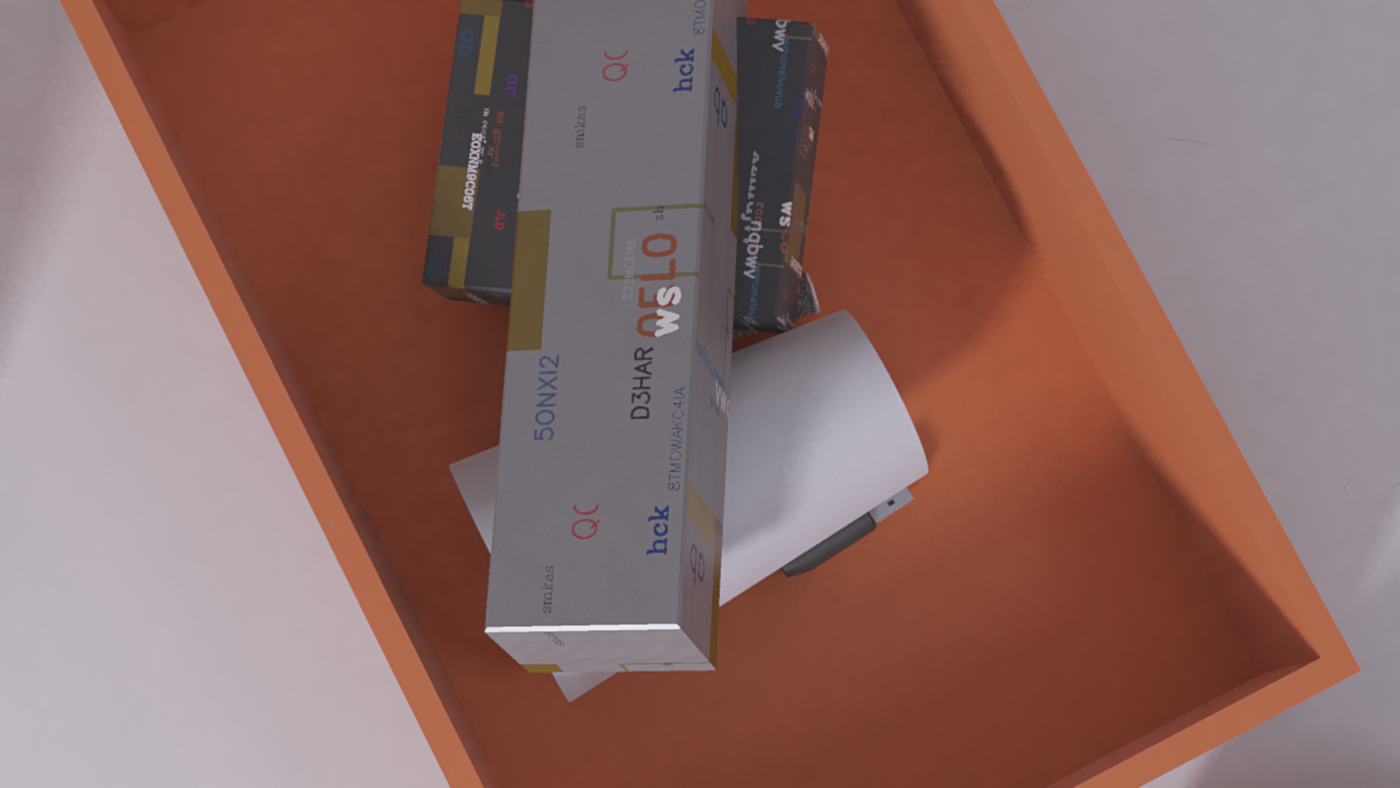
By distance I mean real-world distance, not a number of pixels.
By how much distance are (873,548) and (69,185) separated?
0.234 metres

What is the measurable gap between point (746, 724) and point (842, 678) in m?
0.027

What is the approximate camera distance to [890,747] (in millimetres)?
721

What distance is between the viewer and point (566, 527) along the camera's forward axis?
2.079ft

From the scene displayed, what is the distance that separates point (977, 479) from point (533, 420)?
0.141m

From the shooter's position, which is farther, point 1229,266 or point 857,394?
point 1229,266

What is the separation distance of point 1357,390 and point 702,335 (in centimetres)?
19.4

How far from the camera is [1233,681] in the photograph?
2.374ft

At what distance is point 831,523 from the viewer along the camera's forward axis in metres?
0.688

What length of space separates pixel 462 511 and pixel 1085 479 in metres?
0.162

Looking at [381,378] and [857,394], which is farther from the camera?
[381,378]

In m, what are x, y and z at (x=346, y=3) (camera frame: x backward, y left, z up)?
(-0.752, 0.095, 0.104)

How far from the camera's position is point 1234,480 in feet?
2.162

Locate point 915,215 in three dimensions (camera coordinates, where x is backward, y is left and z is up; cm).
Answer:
(-74.2, -5.7, 4.7)

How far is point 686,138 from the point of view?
0.661m

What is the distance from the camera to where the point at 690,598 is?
2.065ft

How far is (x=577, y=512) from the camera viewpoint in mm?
634

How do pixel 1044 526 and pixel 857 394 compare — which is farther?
pixel 1044 526

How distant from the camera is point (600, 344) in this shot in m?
0.648

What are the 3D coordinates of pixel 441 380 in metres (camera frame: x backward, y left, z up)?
(-0.736, 0.068, 0.004)

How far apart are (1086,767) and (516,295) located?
19.1cm
